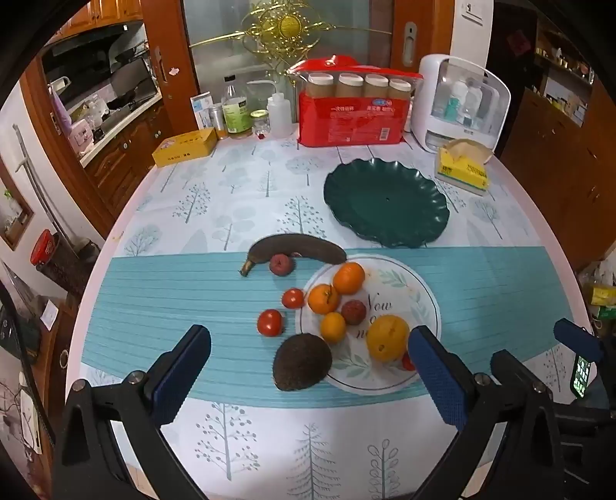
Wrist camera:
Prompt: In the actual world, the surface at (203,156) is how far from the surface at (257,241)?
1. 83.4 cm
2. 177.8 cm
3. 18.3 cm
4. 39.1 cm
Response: 4

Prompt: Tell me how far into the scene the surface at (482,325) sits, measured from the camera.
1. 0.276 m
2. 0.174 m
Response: 1

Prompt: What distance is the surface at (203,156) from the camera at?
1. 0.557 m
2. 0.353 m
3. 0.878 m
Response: 1

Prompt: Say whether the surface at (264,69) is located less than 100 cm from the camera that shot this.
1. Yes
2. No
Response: 1

